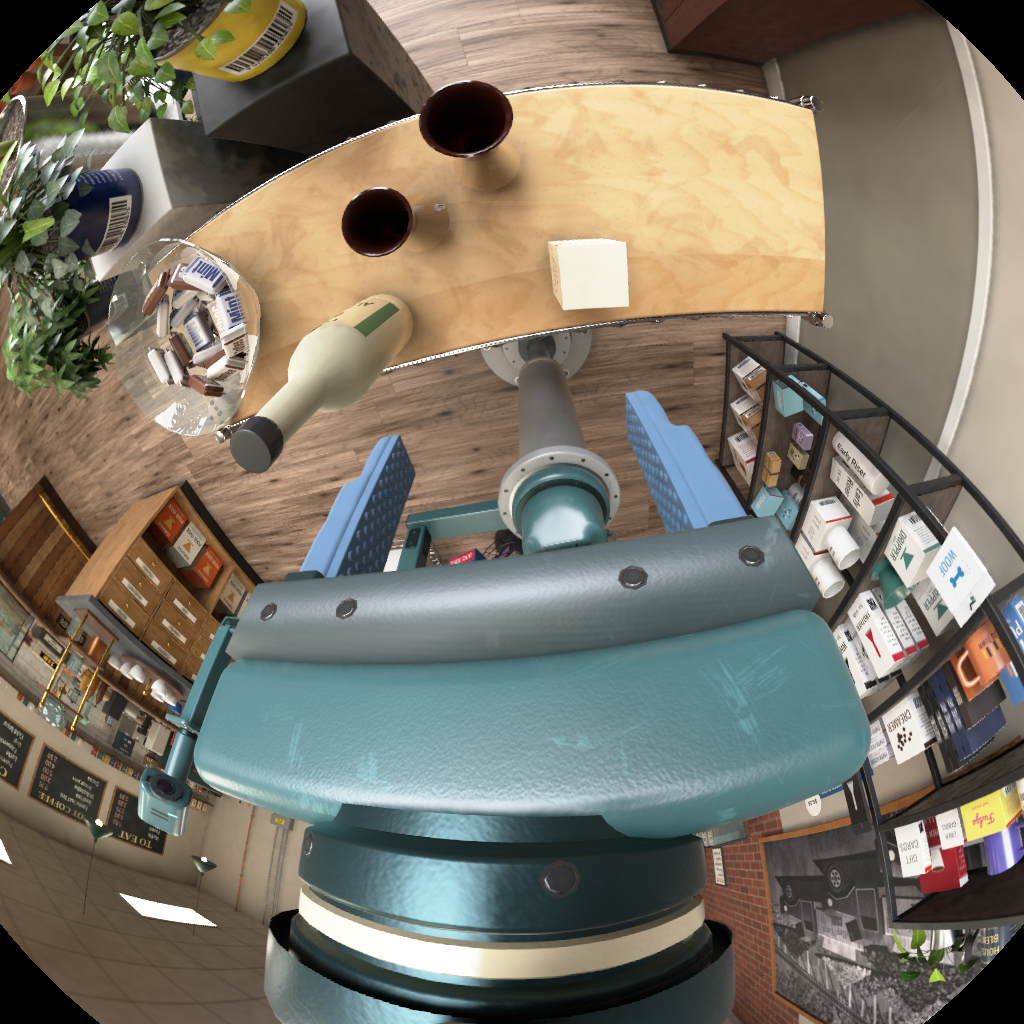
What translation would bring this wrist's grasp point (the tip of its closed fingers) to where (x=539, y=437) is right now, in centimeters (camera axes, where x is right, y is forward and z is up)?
(4.2, 46.0, 8.6)

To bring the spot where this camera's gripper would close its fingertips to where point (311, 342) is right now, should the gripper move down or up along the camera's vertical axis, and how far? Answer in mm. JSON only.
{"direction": "up", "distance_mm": 99}

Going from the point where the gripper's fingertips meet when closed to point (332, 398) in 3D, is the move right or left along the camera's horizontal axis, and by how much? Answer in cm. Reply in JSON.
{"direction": "left", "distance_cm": 13.6}

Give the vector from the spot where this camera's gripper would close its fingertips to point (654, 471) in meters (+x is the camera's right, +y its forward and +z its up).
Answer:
(0.041, -0.040, -0.018)

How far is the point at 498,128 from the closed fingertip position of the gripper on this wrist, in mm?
222

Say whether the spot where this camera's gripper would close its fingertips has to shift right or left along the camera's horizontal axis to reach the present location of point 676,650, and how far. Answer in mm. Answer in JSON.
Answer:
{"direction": "right", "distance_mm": 21}

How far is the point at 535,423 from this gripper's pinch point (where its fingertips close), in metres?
0.52

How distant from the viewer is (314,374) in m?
0.25

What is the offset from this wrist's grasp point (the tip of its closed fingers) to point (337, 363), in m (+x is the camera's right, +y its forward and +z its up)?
(-0.130, 0.111, 0.080)

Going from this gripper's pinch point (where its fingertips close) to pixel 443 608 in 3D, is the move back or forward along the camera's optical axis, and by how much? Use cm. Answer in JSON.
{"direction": "back", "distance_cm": 8.7}

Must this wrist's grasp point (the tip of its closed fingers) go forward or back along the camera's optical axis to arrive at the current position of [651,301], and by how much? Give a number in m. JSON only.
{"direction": "forward", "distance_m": 0.239}

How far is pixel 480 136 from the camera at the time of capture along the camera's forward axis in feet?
0.83

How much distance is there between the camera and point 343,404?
0.29 metres

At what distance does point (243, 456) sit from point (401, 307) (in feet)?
0.87

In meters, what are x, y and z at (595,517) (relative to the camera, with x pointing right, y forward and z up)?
(0.102, 0.479, -0.007)

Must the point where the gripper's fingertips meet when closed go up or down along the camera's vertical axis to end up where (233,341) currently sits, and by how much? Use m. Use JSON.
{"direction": "up", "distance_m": 0.145}

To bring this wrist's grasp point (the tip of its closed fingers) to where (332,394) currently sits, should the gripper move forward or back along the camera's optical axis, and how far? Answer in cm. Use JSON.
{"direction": "forward", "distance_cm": 11.6}

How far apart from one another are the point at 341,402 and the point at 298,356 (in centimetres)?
5.1

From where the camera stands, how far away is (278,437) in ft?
0.66
